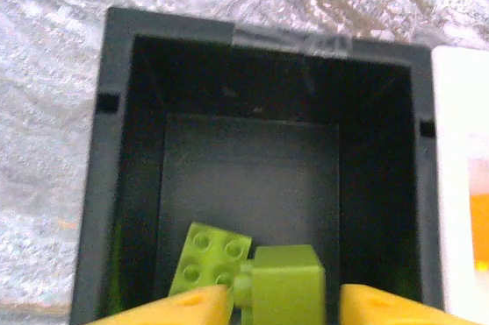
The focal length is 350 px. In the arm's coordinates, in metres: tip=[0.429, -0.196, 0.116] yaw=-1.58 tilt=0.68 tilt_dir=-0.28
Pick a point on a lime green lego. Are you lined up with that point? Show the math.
Lime green lego: pixel (289, 306)
Where the gripper would land if lowered vertically: (284, 304)
Gap right in the picture ≈ 0.001 m
Gap up in the picture ≈ -0.001 m
Picture right, in the arm's axes = (cos(yaw), sin(yaw)) = (cos(-1.58), sin(-1.58)) = (-0.009, -1.000)
Picture up, in the arm's axes = (-sin(yaw), cos(yaw)) = (1.000, -0.009)
Move = gap right · picture right + gap up · picture up = 0.001 · (-0.009, -1.000) + (-0.001) · (1.000, -0.009) = (-0.001, -0.001) m
Target = tip + move = (0.429, -0.196) + (-0.001, -0.001) = (0.428, -0.197) m
Distance to move = √((-0.001)² + (-0.001)²) = 0.001 m
Lined up (within 0.02 m)? 0.001 < 0.02, so yes
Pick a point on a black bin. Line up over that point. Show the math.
Black bin: pixel (258, 34)
Where the gripper would land if lowered vertically: (284, 304)
Gap right in the picture ≈ -0.006 m
Gap up in the picture ≈ 0.089 m
Picture right, in the arm's axes = (cos(yaw), sin(yaw)) = (cos(-1.58), sin(-1.58)) = (-0.009, -1.000)
Picture up, in the arm's axes = (-sin(yaw), cos(yaw)) = (1.000, -0.009)
Move = gap right · picture right + gap up · picture up = -0.006 · (-0.009, -1.000) + 0.089 · (1.000, -0.009) = (0.089, 0.005) m
Target = tip + move = (0.429, -0.196) + (0.089, 0.005) = (0.518, -0.191) m
Distance to move = √(0.089² + 0.005²) = 0.089 m
Lined up to begin with (within 0.02 m)? 0.089 ≥ 0.02, so no
